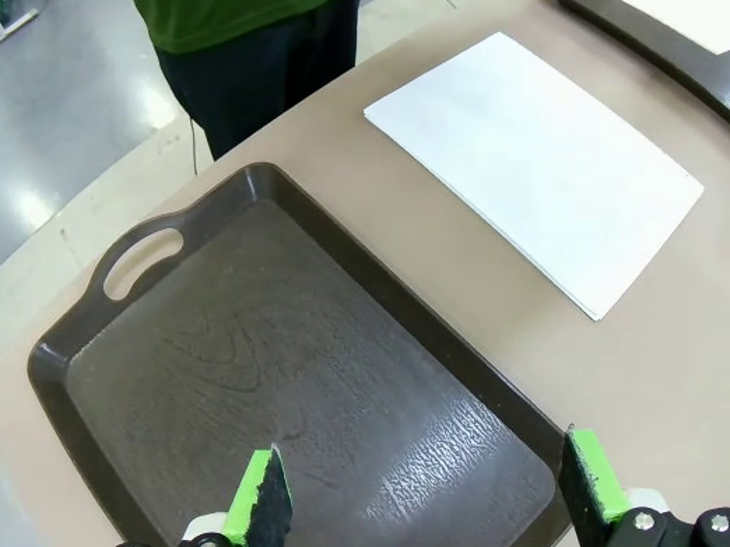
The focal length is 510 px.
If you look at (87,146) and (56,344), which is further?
(87,146)

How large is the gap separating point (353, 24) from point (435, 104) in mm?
375

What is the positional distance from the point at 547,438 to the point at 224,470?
0.238 m

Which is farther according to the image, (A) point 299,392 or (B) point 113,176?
(B) point 113,176

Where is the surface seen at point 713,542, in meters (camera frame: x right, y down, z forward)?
(0.066, 0.051, 0.070)

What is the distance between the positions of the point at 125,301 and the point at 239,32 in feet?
1.284

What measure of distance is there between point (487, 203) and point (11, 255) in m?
1.671

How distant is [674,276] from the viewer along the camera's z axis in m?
0.404

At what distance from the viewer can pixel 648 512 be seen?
8.4 centimetres

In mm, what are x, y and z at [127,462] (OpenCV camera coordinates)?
(-187, 144, 345)

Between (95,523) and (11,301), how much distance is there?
139.7cm

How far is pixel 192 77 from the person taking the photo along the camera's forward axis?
65.8cm

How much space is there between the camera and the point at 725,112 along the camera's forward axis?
1.562ft

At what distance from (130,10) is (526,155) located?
7.586 ft

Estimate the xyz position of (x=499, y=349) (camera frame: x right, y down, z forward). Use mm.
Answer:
(105, 59, 383)

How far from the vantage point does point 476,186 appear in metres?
0.449

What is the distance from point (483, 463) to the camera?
1.115ft

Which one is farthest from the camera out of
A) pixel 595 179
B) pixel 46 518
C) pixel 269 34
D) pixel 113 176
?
pixel 113 176

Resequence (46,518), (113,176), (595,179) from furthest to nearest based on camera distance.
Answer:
(113,176) > (595,179) > (46,518)

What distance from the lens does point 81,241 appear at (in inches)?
57.79

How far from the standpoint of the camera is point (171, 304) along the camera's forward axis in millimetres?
402

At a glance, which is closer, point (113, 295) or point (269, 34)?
point (113, 295)

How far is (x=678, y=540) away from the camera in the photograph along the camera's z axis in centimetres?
7.9
